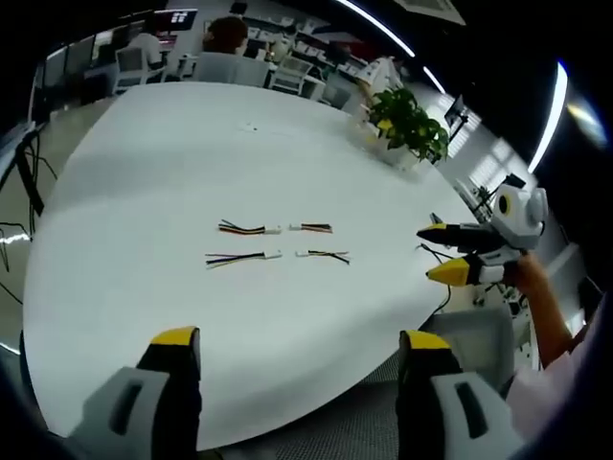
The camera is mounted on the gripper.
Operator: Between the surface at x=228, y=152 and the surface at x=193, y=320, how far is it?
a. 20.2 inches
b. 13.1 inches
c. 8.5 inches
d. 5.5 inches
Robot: b
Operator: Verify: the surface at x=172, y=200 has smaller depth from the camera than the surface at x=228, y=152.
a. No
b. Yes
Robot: b
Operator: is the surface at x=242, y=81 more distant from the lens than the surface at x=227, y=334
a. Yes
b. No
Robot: a
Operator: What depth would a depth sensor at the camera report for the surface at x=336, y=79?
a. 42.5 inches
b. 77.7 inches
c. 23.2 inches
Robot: b
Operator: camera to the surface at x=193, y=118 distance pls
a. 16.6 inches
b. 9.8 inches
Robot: a
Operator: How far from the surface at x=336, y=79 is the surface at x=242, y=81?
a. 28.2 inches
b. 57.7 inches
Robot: b
